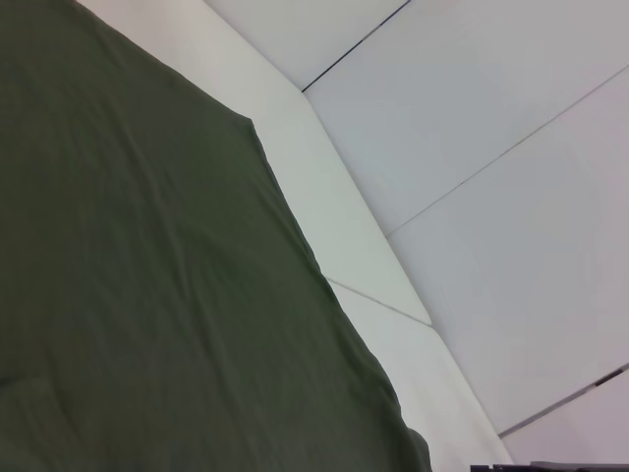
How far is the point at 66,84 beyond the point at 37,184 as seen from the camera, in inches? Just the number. 4
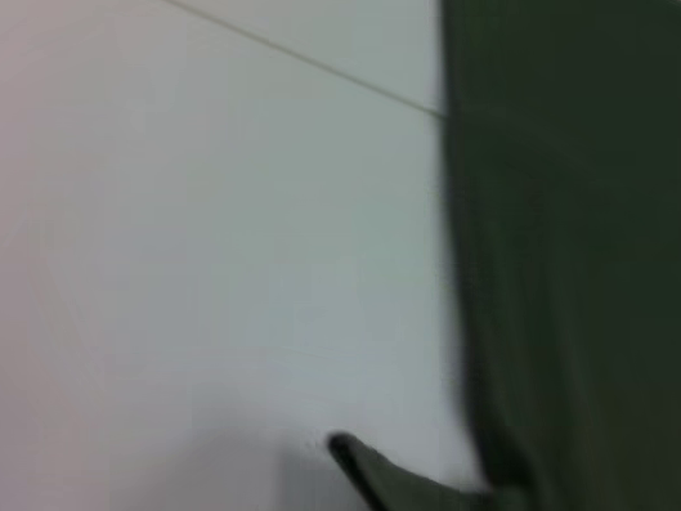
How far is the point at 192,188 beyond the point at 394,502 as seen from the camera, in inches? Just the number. 2
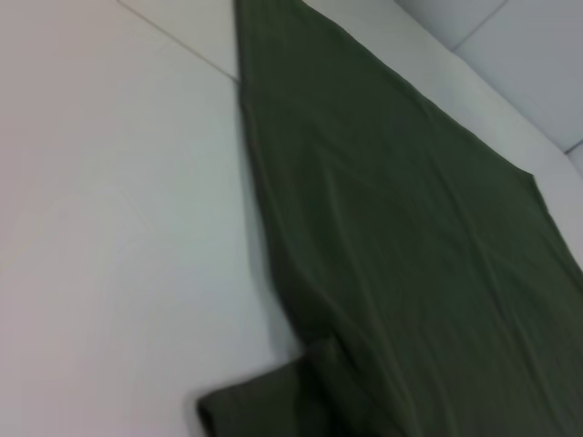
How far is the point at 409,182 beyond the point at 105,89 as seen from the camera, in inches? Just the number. 8
